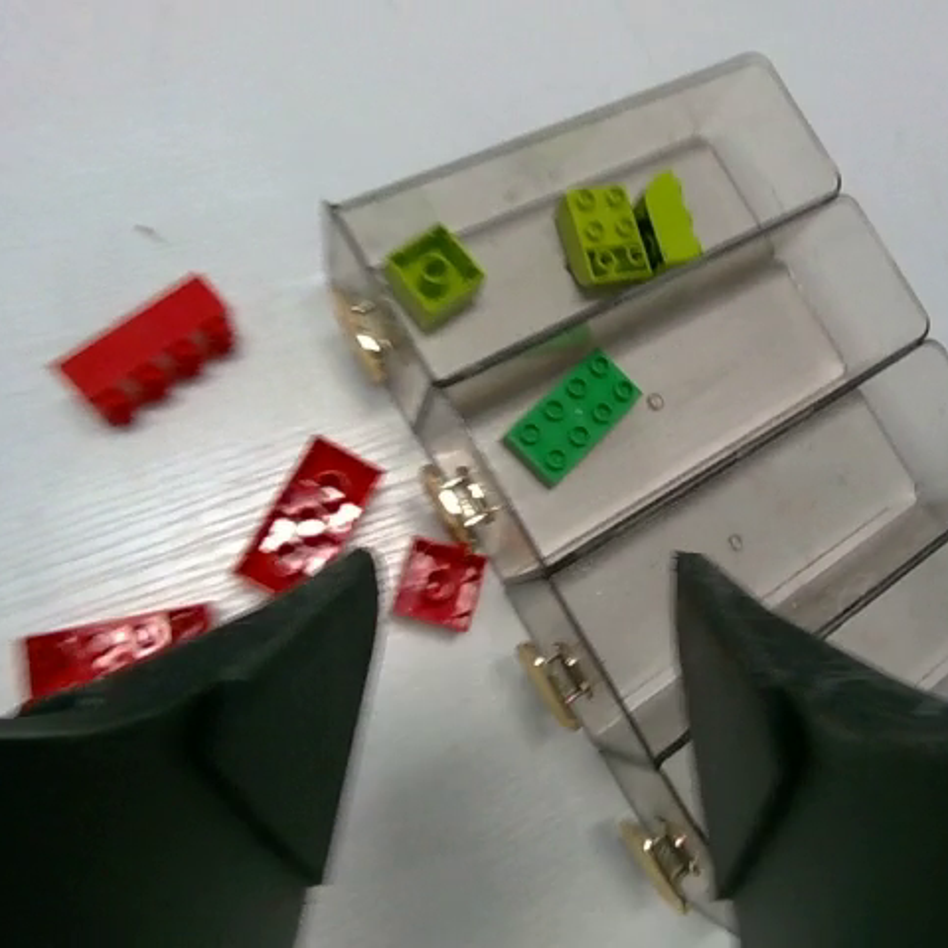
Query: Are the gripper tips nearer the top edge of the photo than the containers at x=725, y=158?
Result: no
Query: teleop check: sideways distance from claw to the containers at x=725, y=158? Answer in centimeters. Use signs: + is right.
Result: +9.7
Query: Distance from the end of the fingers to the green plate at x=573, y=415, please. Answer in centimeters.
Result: 20.8
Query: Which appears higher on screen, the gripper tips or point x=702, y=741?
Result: the gripper tips
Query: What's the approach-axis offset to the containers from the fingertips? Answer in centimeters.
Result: 31.9
